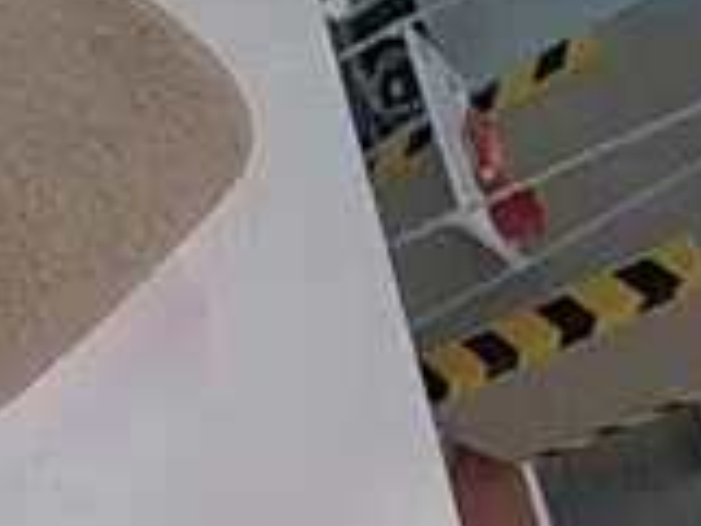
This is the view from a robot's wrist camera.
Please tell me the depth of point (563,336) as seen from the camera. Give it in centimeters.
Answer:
The camera is 218.5 centimeters from point (563,336).
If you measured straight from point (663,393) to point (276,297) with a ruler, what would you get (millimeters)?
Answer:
About 2386 millimeters, straight-line.
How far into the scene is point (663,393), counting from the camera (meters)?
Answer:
Its depth is about 2.613 meters.
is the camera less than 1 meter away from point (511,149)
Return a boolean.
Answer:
false
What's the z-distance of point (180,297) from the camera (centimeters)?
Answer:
Estimated at 35.3 centimeters.
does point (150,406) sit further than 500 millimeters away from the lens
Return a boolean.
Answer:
false
